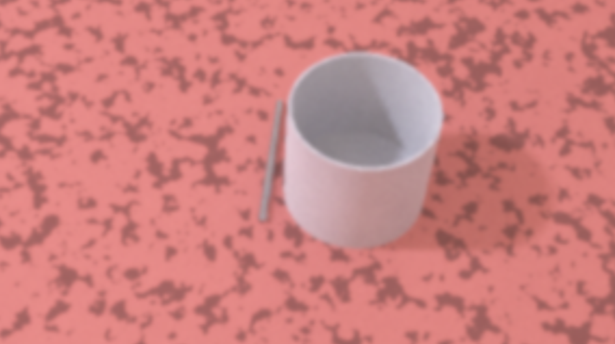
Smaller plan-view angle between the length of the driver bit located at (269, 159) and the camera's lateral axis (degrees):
84
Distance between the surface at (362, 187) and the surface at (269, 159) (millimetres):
79
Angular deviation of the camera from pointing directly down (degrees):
38
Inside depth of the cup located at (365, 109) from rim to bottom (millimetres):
54
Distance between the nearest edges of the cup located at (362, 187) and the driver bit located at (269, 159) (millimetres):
6
